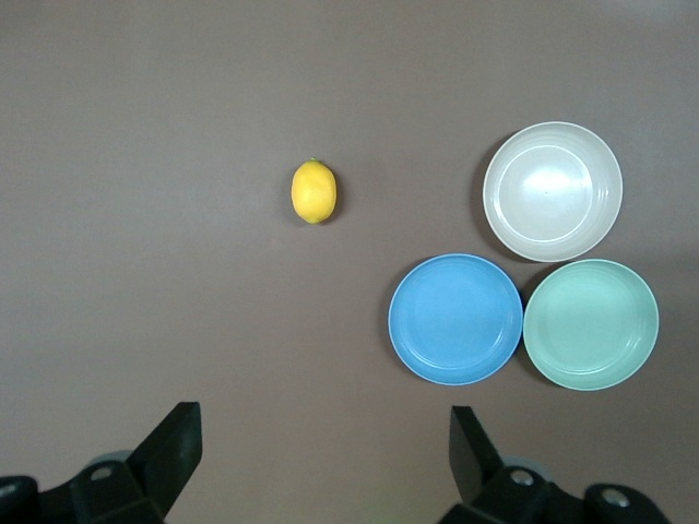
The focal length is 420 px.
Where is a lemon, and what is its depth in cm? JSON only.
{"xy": [314, 188], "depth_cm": 57.7}
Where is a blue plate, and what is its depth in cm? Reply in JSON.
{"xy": [454, 311], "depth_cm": 63.7}
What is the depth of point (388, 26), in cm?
60.5
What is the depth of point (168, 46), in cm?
61.8
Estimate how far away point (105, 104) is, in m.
0.63
